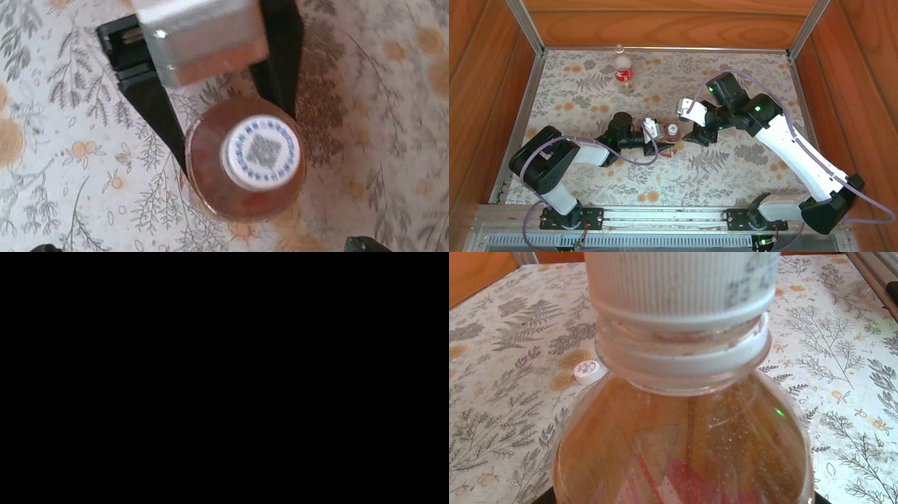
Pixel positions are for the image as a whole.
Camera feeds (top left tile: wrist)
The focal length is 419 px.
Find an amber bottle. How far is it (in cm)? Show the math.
Pixel: (222, 186)
Endpoints: (237, 97), (252, 219)
Span in pixels = √((252 − 237)² + (219 − 97)²) = 123 px
Physical span ≈ 6.2 cm
Distance from the camera = focal length × physical span ÷ span in pixels = 419 × 6.2 ÷ 123 = 21.1 cm
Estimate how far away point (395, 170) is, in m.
0.365
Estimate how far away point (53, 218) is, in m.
0.332
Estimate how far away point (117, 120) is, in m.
0.355
